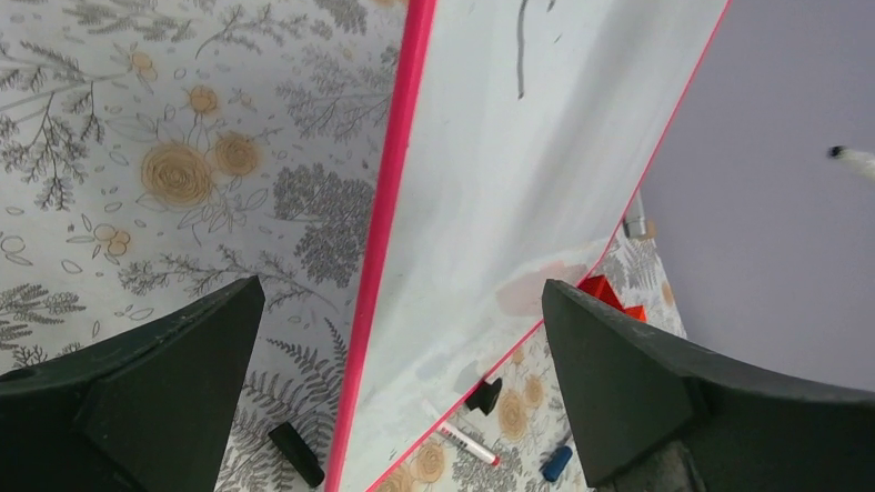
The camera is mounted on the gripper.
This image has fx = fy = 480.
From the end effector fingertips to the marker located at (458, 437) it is 0.247 meters.
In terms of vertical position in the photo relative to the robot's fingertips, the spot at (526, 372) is further down.
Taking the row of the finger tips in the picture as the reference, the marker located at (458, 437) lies below it.
